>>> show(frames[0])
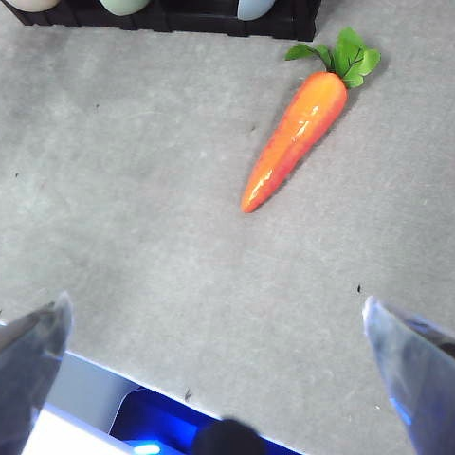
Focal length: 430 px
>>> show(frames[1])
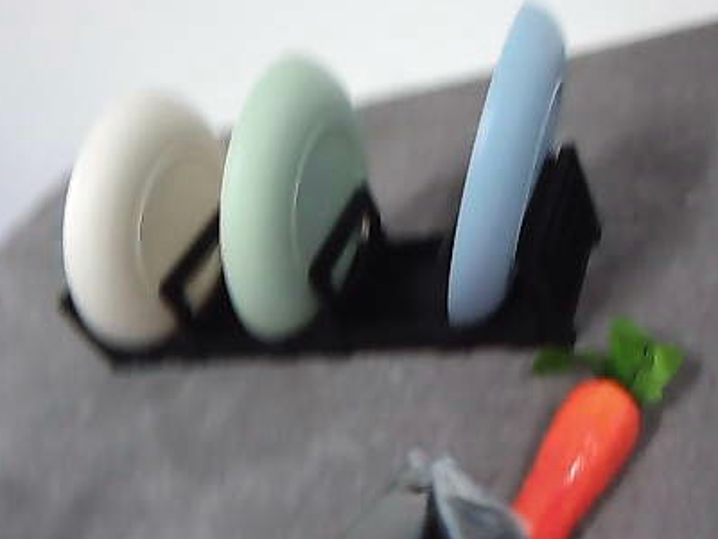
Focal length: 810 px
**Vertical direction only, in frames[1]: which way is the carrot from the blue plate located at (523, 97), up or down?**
down

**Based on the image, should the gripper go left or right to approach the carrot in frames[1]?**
right

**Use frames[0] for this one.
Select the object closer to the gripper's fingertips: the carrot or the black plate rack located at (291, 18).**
the carrot

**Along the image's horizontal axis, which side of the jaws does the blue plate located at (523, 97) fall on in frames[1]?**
right

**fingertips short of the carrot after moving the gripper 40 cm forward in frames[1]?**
no

